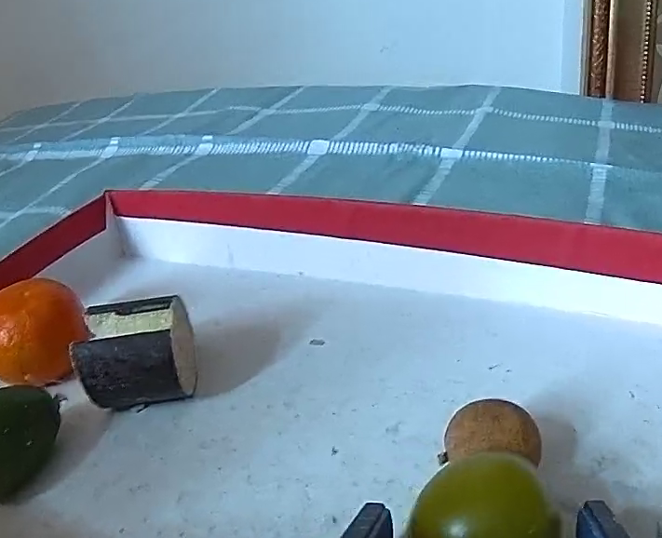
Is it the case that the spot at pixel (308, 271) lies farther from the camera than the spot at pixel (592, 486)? yes
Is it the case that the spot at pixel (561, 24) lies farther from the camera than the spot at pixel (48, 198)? yes
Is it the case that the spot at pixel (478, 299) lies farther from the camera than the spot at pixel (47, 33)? no
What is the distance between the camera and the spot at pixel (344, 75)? 0.849 m
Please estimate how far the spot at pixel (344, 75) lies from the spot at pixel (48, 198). 0.486 m
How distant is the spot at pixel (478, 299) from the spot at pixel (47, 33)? 0.825 m
